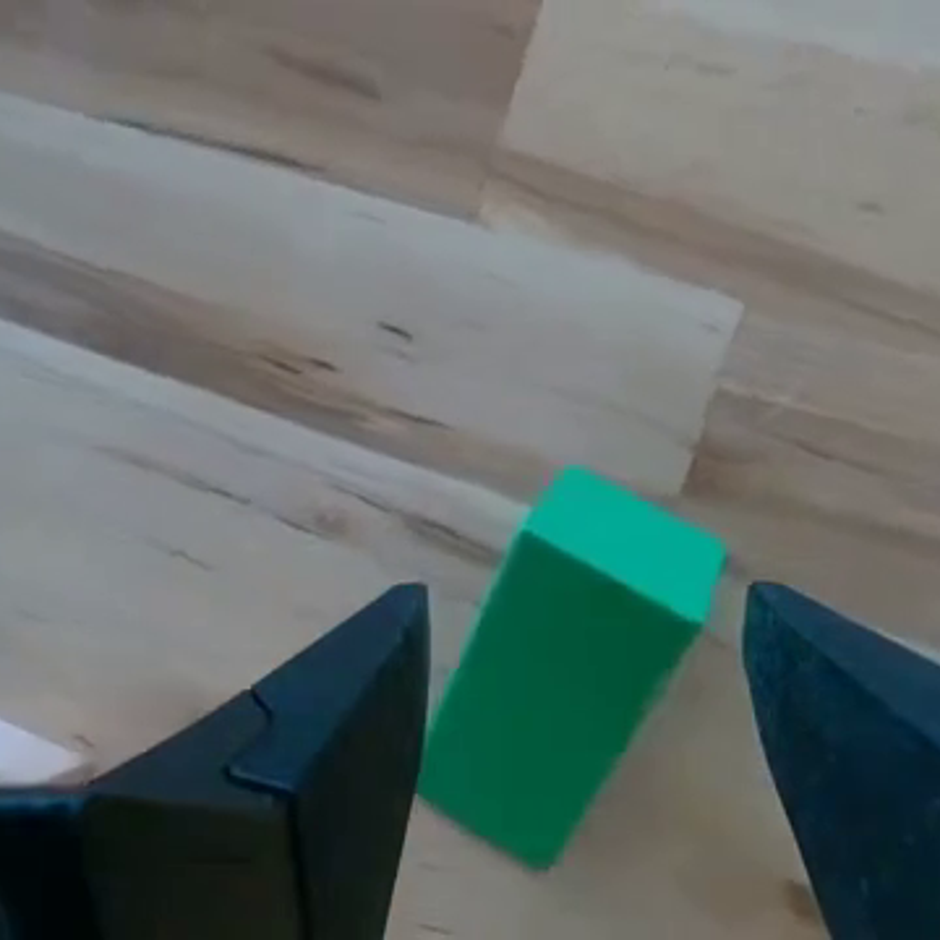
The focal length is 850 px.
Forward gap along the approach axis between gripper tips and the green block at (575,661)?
Roughly 16 millimeters.

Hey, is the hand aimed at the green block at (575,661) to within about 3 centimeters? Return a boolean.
True

